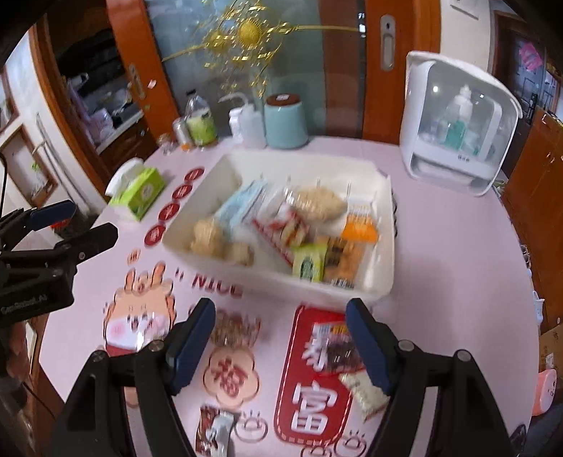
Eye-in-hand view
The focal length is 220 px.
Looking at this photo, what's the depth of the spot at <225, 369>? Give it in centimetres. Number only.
24.5
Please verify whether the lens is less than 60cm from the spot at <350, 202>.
Yep.
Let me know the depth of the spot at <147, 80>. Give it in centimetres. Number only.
52.5
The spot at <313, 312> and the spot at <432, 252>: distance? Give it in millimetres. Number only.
238
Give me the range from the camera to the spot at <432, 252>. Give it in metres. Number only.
0.320
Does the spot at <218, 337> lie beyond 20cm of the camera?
Yep.
